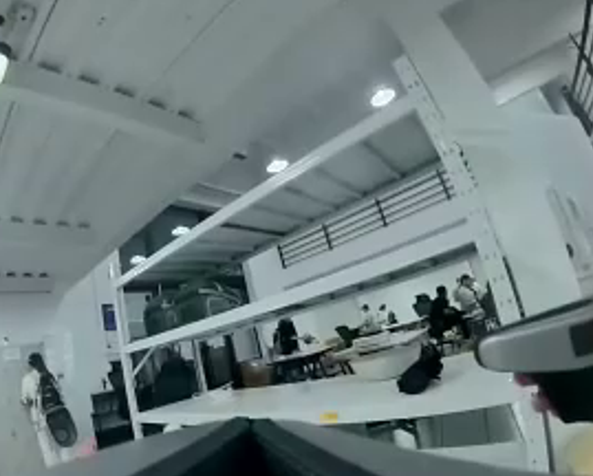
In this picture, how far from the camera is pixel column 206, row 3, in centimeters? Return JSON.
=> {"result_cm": 149.4}
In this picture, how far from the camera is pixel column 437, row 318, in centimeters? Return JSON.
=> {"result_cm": 608.4}
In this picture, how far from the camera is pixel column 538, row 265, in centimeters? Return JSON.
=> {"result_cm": 111.6}
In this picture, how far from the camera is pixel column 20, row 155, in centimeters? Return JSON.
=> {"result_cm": 191.0}
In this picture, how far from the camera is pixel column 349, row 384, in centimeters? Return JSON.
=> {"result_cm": 139.2}
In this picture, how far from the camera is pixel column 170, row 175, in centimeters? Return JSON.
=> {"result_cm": 259.8}
